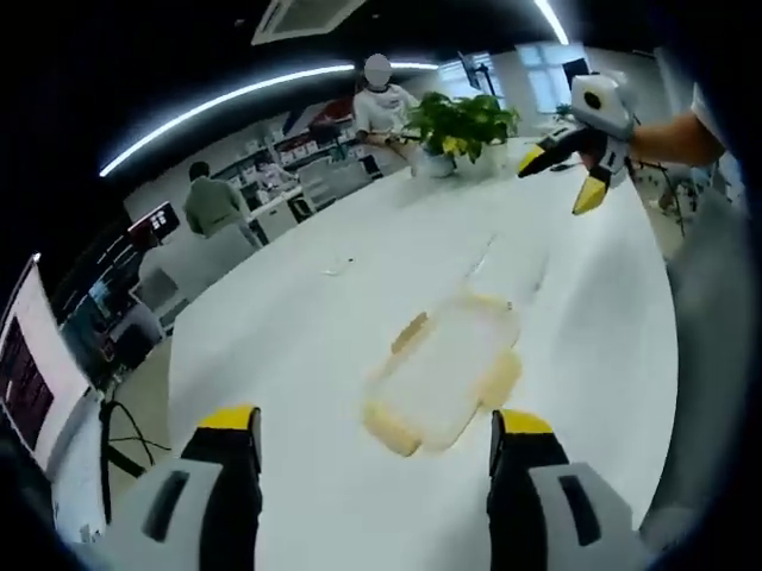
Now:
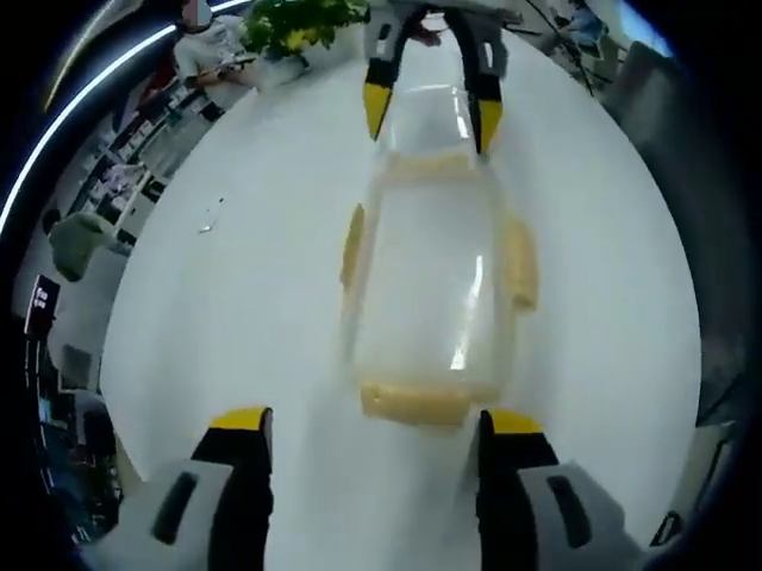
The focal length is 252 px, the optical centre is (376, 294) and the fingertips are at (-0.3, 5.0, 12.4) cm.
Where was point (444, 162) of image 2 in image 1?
[493, 301]
